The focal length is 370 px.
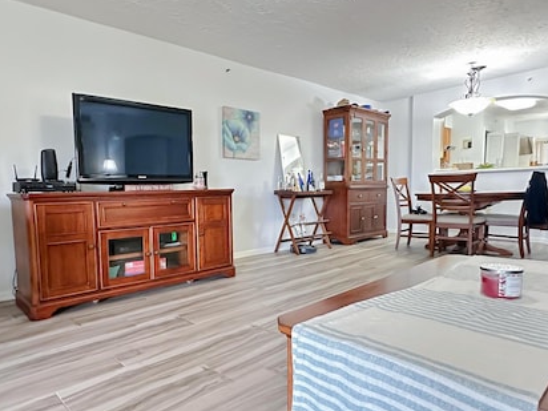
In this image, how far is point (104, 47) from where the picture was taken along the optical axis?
10.7 feet

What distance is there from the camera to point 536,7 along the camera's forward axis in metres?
3.63

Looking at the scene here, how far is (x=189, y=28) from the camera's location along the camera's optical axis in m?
3.47

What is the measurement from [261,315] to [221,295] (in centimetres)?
56

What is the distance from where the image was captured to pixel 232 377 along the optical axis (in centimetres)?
164

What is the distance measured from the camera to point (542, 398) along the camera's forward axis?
2.27ft

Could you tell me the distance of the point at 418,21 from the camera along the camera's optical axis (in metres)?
3.74

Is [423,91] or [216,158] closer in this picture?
[216,158]

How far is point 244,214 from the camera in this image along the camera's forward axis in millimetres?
4648

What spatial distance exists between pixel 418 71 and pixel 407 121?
1.68 meters

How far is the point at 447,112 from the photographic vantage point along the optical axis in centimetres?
662

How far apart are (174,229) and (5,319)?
55.3 inches

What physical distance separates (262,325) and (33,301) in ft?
4.98

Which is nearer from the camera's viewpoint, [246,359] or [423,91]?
[246,359]

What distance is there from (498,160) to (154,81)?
24.4ft

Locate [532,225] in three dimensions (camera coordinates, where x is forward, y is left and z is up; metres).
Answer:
(4.77, -2.92, -0.25)

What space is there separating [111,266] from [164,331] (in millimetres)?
878

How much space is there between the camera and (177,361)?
1.76 metres

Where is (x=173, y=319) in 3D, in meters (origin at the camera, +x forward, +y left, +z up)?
(2.34, 0.67, -0.76)

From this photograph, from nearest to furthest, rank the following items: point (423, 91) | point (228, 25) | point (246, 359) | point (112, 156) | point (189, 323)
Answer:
point (246, 359)
point (189, 323)
point (112, 156)
point (228, 25)
point (423, 91)

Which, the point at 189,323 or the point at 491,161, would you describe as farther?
the point at 491,161

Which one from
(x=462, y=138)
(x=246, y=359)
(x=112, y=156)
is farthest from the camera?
(x=462, y=138)

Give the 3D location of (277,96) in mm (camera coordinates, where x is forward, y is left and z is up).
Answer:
(5097, 1, 1438)
